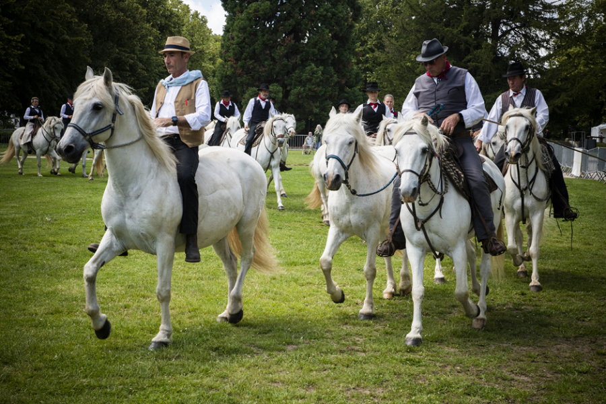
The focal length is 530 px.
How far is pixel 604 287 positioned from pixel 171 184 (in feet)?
20.6

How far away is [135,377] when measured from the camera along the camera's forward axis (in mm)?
4469

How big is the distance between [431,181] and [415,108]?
1.52 m

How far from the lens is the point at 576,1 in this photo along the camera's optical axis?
105ft

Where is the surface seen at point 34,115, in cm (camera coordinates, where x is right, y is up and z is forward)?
(-1107, 356, 2194)

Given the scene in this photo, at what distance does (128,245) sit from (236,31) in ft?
165

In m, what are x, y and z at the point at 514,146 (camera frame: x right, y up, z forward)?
(2.92, 0.77, 7.37)

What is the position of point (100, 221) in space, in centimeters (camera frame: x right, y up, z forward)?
(-447, -42, 1177)

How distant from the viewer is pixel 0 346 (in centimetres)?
496

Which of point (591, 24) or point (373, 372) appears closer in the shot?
point (373, 372)

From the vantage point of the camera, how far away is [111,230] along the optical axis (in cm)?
504

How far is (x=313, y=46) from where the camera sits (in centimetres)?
5234

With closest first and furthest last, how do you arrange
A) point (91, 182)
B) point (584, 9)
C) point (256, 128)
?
point (256, 128), point (91, 182), point (584, 9)

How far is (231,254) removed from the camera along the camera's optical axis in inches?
256

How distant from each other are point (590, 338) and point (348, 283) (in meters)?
3.21

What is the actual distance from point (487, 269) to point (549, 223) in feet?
11.9

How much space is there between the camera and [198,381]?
4.44m

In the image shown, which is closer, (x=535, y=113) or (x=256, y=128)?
(x=535, y=113)

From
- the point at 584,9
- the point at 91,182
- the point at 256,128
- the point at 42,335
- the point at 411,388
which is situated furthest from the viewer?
the point at 584,9

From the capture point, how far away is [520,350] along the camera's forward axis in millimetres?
5344

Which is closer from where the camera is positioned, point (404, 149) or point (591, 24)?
point (404, 149)

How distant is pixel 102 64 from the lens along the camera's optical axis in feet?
138

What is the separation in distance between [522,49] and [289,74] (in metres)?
24.5
